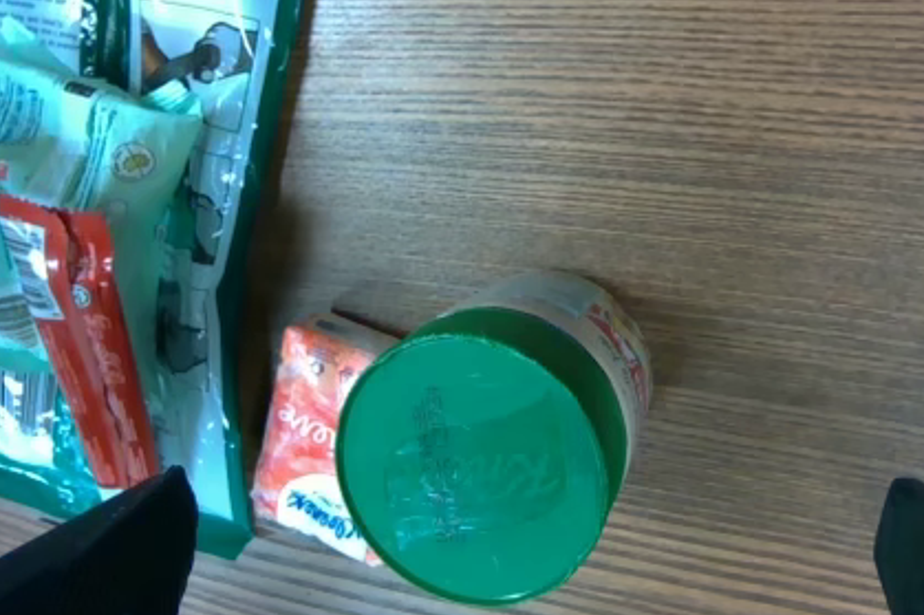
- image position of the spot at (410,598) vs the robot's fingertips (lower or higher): lower
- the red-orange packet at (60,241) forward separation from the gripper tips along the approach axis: 111 millimeters
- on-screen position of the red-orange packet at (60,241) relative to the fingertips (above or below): above
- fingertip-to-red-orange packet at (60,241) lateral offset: 135 millimeters to the left
